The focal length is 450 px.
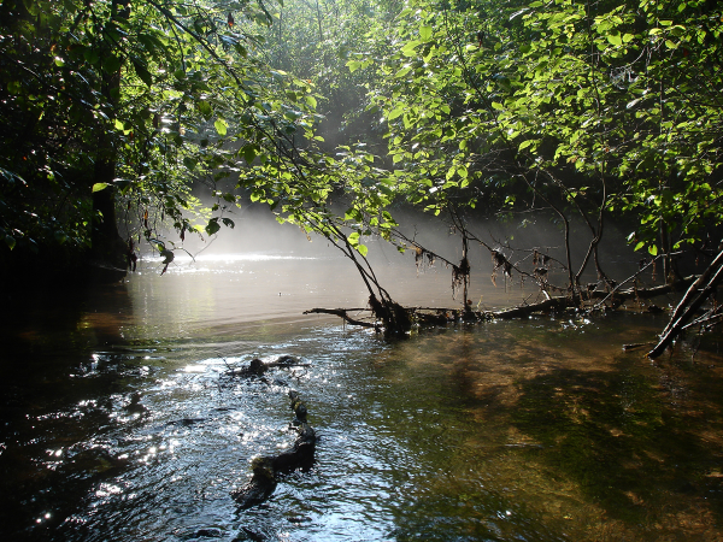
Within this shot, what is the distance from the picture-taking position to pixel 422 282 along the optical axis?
48.6 feet

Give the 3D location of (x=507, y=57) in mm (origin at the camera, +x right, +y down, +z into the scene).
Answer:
(1548, -2262, 4785)

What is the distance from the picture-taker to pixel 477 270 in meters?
19.0

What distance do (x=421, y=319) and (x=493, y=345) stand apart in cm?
172

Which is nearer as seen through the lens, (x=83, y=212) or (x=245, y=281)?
(x=83, y=212)

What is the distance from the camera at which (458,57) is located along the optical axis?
5145 mm

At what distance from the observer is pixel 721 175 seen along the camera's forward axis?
11.4 meters

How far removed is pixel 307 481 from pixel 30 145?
14.1 ft

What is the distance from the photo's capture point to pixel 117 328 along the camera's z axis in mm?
7852

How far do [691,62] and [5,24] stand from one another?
26.6ft

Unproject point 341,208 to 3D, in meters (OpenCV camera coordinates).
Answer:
(-1.31, -4.10, 29.91)

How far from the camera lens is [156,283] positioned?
1470cm

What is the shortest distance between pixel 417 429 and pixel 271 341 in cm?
371

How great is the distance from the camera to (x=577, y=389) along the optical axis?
4773mm

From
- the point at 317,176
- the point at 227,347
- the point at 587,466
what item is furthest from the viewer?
the point at 227,347

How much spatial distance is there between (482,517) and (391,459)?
84cm

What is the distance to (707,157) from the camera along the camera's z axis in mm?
5617

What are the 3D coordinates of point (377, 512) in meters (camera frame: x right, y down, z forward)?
(0.10, 1.47, 2.76)

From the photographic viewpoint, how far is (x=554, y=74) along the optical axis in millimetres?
5906

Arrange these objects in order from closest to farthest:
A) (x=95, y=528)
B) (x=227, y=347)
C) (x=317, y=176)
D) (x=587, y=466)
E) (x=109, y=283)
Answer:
(x=95, y=528) < (x=587, y=466) < (x=317, y=176) < (x=227, y=347) < (x=109, y=283)

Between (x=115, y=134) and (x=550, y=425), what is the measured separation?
4596 mm

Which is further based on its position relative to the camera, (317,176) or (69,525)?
(317,176)

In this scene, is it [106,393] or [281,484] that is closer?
[281,484]
